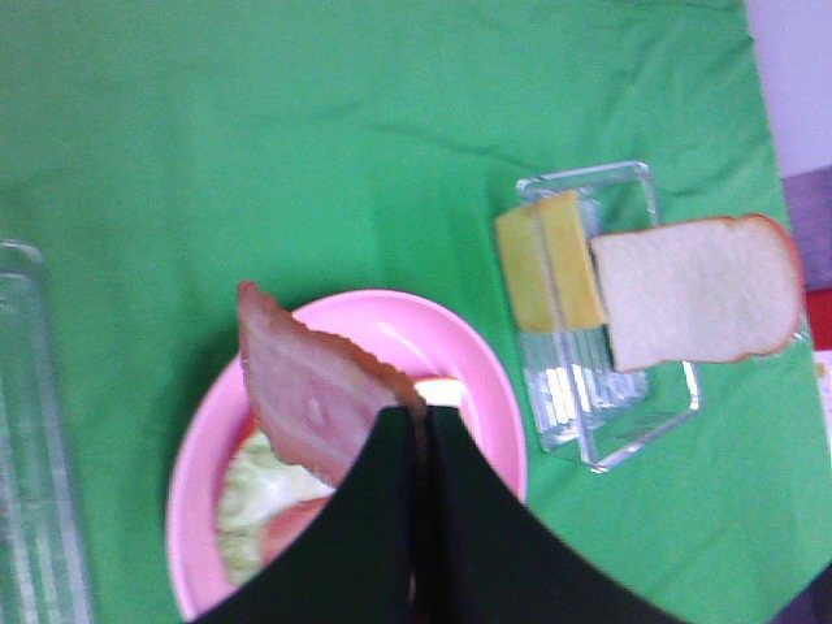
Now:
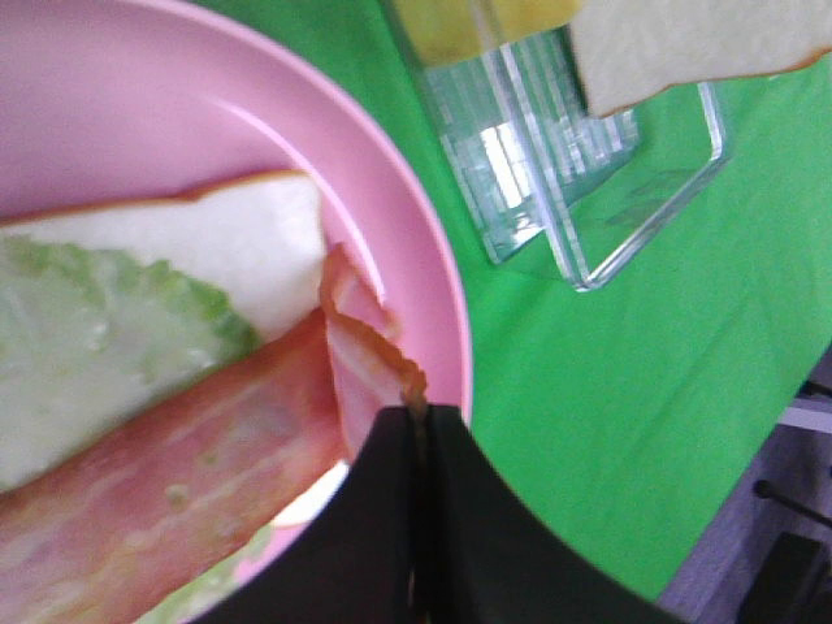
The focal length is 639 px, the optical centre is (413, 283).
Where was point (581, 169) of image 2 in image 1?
[607, 404]
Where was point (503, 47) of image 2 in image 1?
[567, 331]
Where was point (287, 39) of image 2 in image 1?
[456, 311]
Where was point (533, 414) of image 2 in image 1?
hidden
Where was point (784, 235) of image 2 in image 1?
[765, 481]
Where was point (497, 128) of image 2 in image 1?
[556, 369]
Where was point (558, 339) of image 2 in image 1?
[583, 511]
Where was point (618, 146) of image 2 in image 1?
[633, 393]
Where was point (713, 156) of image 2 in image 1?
[691, 407]
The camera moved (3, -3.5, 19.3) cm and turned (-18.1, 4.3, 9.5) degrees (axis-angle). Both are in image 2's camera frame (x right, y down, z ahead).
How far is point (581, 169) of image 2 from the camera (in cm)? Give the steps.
Same point in image 1: (607, 404)
Lens distortion: small
Corrected for the turn = (607, 404) rotated by (18.1, -4.3, -9.5) degrees = (555, 172)
Disparity in x = 555 − 581 = -26 px
Pixels from centre = 555 − 413 = 142 px
Depth = (focal length × move right − pixels from centre × move ahead) / disparity = (639 × 3 − 142 × 19.3) / (-26) = (1917 − 2740.6) / (-26) = -823.6 / (-26) = 31.7 cm
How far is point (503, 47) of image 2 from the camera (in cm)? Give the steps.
Same point in image 1: (567, 331)
Lens distortion: small
Corrected for the turn = (567, 331) rotated by (18.1, -4.3, -9.5) degrees = (510, 105)
Disparity in y = 105 − 47 = 58 px
Pixels from centre = 105 − 283 = -178 px
Depth = (focal length × move down − pixels from centre × move ahead) / disparity = (639 × (-3.5) − (-178) × 19.3) / 58 = (-2236.5 − (-3435.4)) / 58 = 1198.9 / 58 = 20.7 cm
